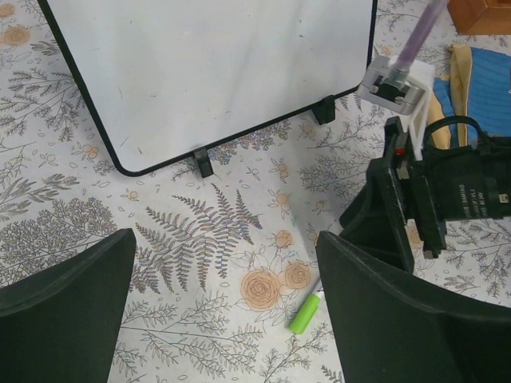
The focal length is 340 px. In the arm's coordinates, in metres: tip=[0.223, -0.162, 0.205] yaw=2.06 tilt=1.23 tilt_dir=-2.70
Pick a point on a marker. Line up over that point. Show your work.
Marker: at (309, 307)
Going straight down, the gripper lands at: (203, 283)
Offset right in the image ≈ 0.101 m
Offset up in the image ≈ -0.022 m
Image right, in the arm's axes = (cos(yaw), sin(yaw)) = (cos(2.06), sin(2.06)) = (-0.470, 0.883)
Image up, in the arm's axes = (-sin(yaw), cos(yaw)) = (-0.883, -0.470)
Move = offset right × image right + offset up × image up = 0.101 × (-0.470, 0.883) + (-0.022) × (-0.883, -0.470) = (-0.028, 0.100) m
Target = tip + move = (0.223, -0.162) + (-0.028, 0.100) = (0.195, -0.062) m
Length of the move = √((-0.028)² + 0.100²) = 0.104 m
Lined up already (within 0.02 m)? 0.104 ≥ 0.02, so no
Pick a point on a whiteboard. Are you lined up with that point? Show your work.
Whiteboard: at (194, 69)
Going straight down, the gripper lands at: (203, 283)
Offset right in the image ≈ -0.019 m
Offset up in the image ≈ 0.172 m
Image right, in the arm's axes = (cos(yaw), sin(yaw)) = (cos(2.06), sin(2.06)) = (-0.470, 0.883)
Image up, in the arm's axes = (-sin(yaw), cos(yaw)) = (-0.883, -0.470)
Move = offset right × image right + offset up × image up = -0.019 × (-0.470, 0.883) + 0.172 × (-0.883, -0.470) = (-0.143, -0.098) m
Target = tip + move = (0.223, -0.162) + (-0.143, -0.098) = (0.080, -0.260) m
Length of the move = √((-0.143)² + (-0.098)²) = 0.173 m
Lined up (within 0.02 m)? 0.173 ≥ 0.02, so no
